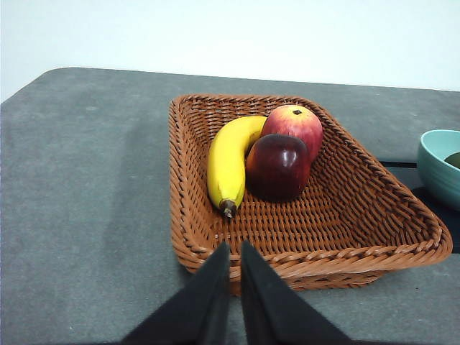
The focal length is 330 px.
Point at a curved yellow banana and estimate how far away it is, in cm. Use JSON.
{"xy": [229, 162], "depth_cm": 31.4}
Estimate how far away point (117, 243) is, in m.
0.277
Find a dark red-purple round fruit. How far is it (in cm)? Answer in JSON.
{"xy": [279, 167], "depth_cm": 30.3}
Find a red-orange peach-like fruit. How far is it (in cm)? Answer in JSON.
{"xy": [292, 126], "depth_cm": 34.2}
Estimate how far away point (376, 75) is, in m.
0.735
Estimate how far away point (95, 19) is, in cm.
61.5
